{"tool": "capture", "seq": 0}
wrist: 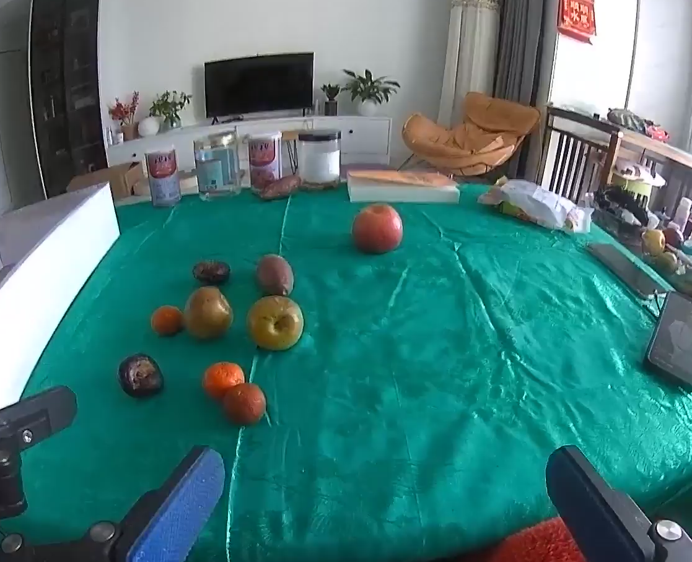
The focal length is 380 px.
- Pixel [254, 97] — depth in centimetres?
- The camera is 277.8 centimeters from pixel [254, 97].
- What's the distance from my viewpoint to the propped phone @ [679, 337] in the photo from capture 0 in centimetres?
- 32.7 centimeters, roughly.
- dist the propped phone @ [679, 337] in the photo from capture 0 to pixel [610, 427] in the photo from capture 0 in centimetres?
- roughly 19.6 centimeters
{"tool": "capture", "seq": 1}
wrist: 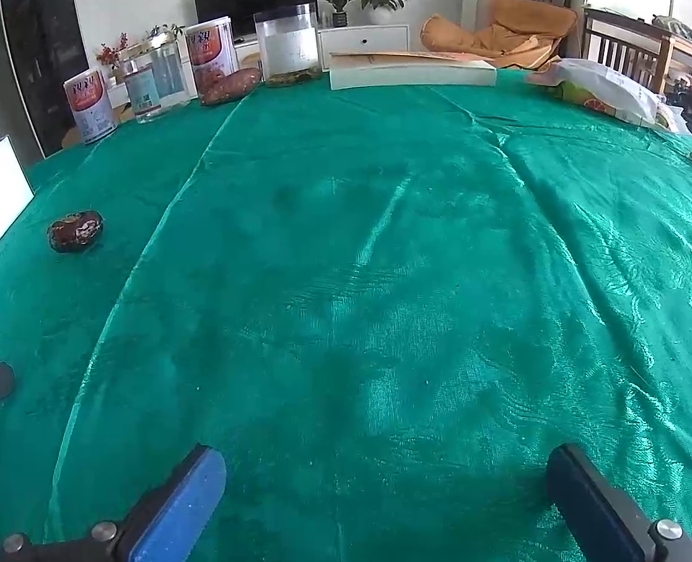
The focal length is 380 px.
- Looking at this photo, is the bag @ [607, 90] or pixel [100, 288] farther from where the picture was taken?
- The bag @ [607, 90].
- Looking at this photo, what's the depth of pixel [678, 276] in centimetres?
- Pixel [678, 276] sits about 15.4 centimeters away.
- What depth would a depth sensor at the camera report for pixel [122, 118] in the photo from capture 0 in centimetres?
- 265.8 centimeters or so.
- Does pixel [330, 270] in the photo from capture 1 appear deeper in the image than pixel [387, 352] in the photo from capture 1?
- Yes.
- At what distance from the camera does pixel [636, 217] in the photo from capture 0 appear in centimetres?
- I'd estimate 80.6 centimeters.
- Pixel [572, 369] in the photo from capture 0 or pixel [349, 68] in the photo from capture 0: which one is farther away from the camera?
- Pixel [349, 68] in the photo from capture 0 is more distant.
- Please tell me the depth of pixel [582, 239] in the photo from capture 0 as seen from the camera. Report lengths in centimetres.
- The depth is 60.6 centimeters.
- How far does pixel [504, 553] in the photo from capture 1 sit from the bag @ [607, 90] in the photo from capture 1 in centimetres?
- 47.8 centimeters
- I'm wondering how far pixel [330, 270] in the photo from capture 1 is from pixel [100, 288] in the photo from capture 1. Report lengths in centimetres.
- Roughly 14.1 centimeters in a straight line.
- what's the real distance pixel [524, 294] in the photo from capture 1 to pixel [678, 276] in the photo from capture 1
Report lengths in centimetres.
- About 10.6 centimeters.
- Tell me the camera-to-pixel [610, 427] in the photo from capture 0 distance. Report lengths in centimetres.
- Its depth is about 25.6 centimeters.
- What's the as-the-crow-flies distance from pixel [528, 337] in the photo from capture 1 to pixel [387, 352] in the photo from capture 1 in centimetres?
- Looks like 5.6 centimeters.
